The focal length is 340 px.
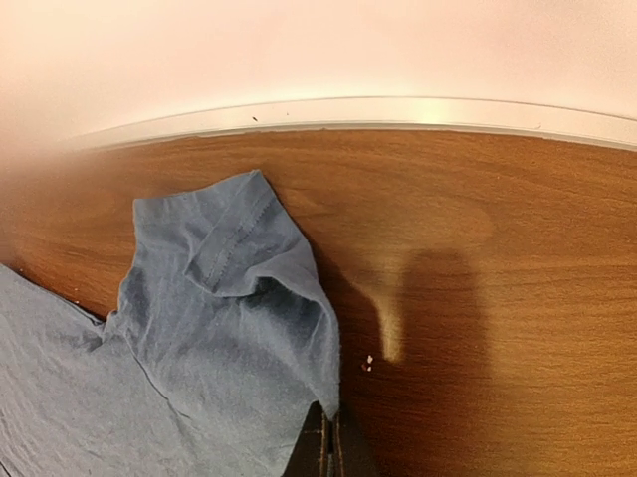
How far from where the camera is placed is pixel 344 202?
18.6 cm

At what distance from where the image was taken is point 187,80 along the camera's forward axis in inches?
8.33

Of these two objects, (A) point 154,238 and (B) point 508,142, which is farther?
(A) point 154,238

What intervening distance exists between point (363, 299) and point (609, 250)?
140 mm

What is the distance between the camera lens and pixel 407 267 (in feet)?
0.55

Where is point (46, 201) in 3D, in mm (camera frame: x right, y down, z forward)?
(-311, -40, 289)

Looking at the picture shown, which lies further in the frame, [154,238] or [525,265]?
[154,238]

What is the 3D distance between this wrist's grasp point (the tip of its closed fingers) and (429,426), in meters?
0.08

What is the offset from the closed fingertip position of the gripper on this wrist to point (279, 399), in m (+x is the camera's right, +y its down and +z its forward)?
(-0.025, 0.032, 0.071)

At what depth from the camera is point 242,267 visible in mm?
188

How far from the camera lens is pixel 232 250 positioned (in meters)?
0.19

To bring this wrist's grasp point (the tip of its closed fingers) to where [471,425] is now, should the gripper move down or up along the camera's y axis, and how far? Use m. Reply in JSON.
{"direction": "down", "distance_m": 0.039}

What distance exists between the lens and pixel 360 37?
0.16 meters

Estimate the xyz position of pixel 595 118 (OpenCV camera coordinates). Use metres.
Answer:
(0.177, -0.077, 0.160)

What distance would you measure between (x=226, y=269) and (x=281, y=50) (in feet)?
0.44

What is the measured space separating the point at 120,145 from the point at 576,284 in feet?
1.19

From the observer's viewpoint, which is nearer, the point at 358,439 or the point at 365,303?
the point at 358,439

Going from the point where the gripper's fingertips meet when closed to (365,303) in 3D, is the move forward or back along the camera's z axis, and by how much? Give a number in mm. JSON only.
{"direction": "forward", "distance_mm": 77}

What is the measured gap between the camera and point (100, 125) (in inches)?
10.95

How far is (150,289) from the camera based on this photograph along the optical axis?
0.21 m

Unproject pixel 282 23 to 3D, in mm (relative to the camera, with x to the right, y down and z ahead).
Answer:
(-22, -114, 155)

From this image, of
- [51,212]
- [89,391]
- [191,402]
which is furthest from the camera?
[51,212]

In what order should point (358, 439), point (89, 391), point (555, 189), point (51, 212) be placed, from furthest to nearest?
1. point (51, 212)
2. point (89, 391)
3. point (555, 189)
4. point (358, 439)

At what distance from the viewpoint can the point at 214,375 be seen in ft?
0.58

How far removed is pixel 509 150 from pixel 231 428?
22.3 cm

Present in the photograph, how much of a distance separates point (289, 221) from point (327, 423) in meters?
0.13

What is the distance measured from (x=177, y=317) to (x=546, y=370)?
21.2 centimetres
